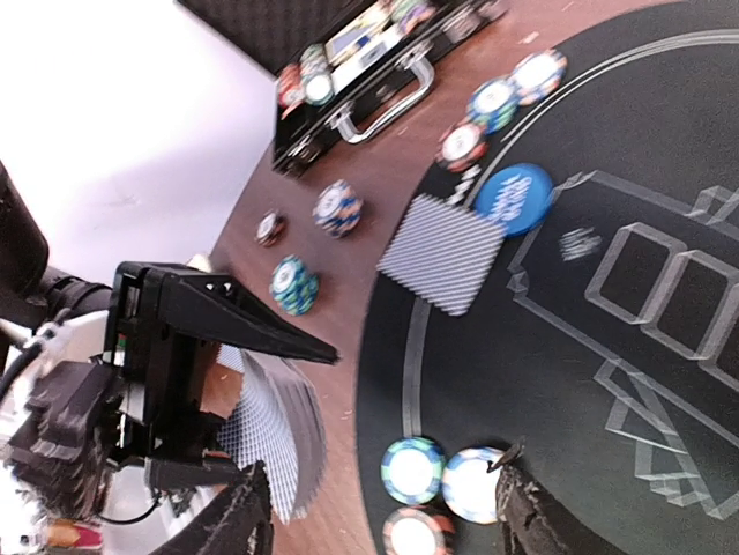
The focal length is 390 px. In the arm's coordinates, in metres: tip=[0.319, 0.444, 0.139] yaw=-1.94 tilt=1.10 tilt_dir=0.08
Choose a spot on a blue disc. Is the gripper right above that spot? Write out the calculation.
Blue disc: at (514, 199)
Where the gripper would land: (535, 469)
Error right in the picture ≈ 0.018 m, after correcting for the viewing angle (in raw pixels, the point is left of the landing spot)
Error up in the picture ≈ 0.154 m
Picture right, in the arm's axes = (cos(yaw), sin(yaw)) = (cos(-1.94), sin(-1.94)) = (-0.361, -0.933)
Picture up, in the arm's axes = (-sin(yaw), cos(yaw)) = (0.933, -0.361)
Move = error right × picture right + error up × picture up = 0.018 × (-0.361, -0.933) + 0.154 × (0.933, -0.361) = (0.137, -0.072) m
Target = tip + move = (0.319, 0.444) + (0.137, -0.072) = (0.456, 0.372) m
Length of the move = √(0.137² + (-0.072)²) = 0.155 m
Lined up (within 0.02 m)? 0.155 ≥ 0.02, so no
